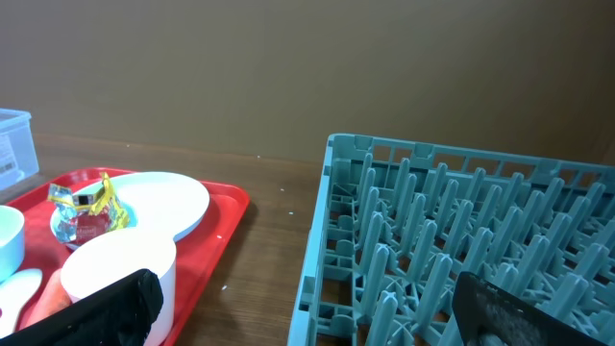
Should the TCP slide left or right to align with the snack wrapper? Reply in plain English.

Pretty sure it's left.

How far does the camera sit from the snack wrapper in mm? No need to be exact. Reply in plain English.

Its depth is about 341 mm.

Based on the wrist camera, what up or down move of the end effector aligns it with the carrot in mm? No need to be exact. Reply in plain English.

Move 152 mm down.

Is the carrot leftwards compared to the claw?

yes

Distance the end effector must still advance to draw level with the carrot in mm? No need to be exact. Reply in plain English.

133 mm.

